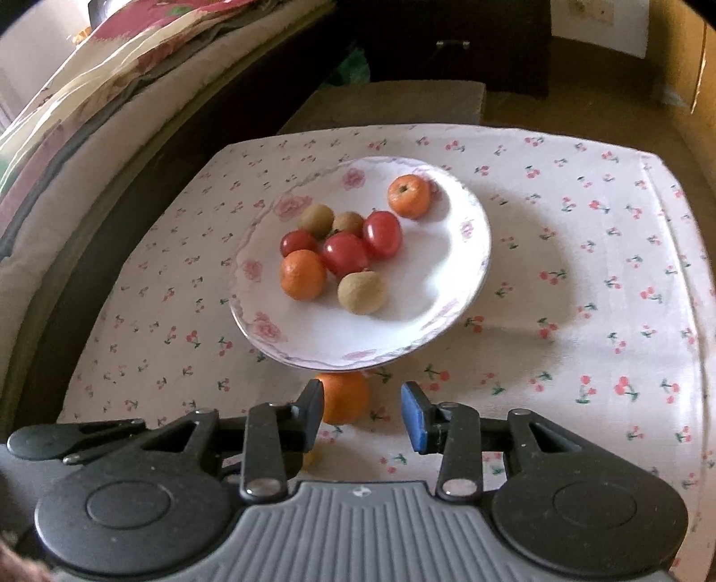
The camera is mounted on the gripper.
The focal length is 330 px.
Does the red tomato at pixel (381, 229) measure less than 6.4 cm from side to side? Return JSON.
Answer:
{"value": true}
Tell me how far into the scene the white flowered plate sits, measured from the camera. Report lengths in centimetres. Return JSON.
Answer:
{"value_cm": 22.0}
How far apart are the red tomato at pixel (381, 229) and the white flowered plate at pixel (436, 276) in real space, point to point? Report lengths in centimetres. Return JSON.
Answer:
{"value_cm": 4.9}
Compute the depth of the red tomato at pixel (381, 229) in camera coordinates. Report lengths in centimetres. Return JSON.
Answer:
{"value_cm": 22.3}
